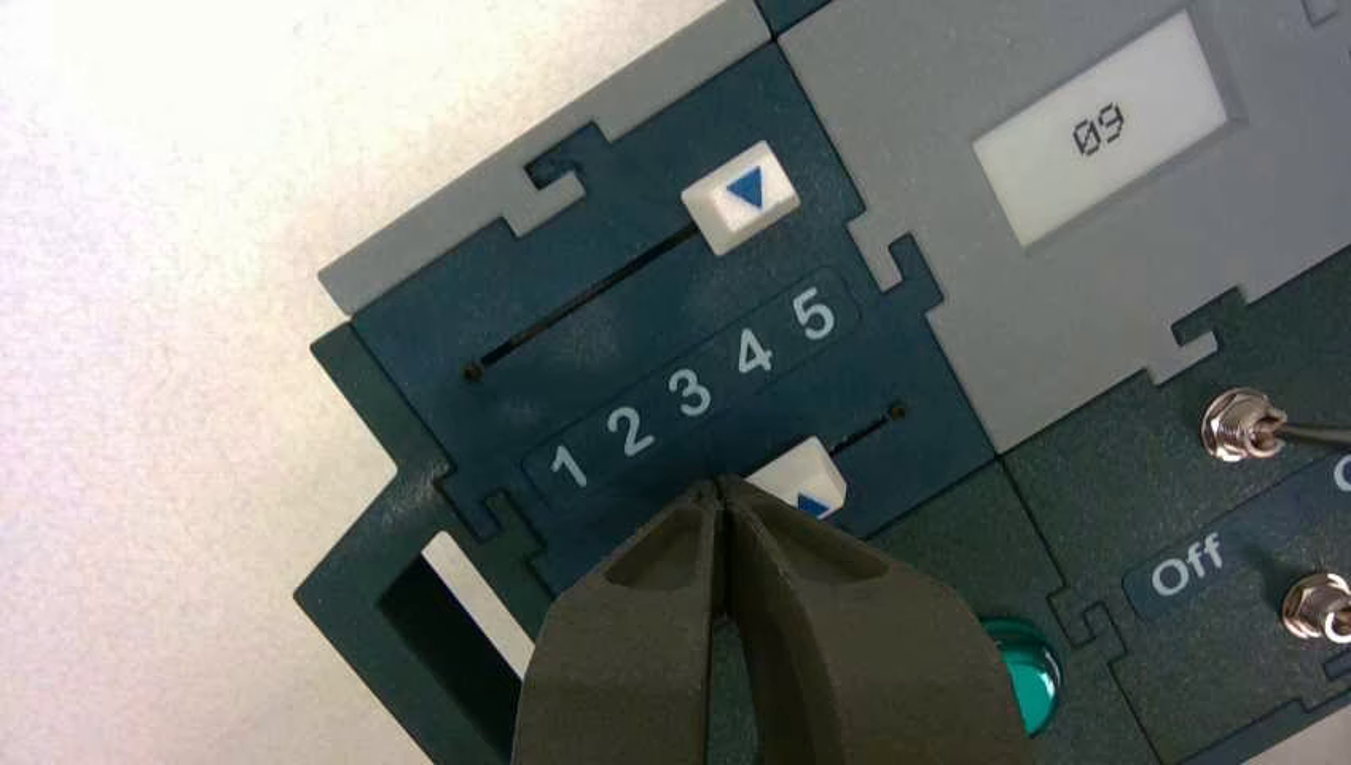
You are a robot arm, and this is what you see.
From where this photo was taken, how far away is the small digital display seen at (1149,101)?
Somewhere near 5.5 inches.
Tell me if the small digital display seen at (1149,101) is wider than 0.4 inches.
yep
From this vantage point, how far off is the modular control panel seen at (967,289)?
About 5.7 inches from the camera.
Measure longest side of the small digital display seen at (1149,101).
Looks like 1.9 inches.
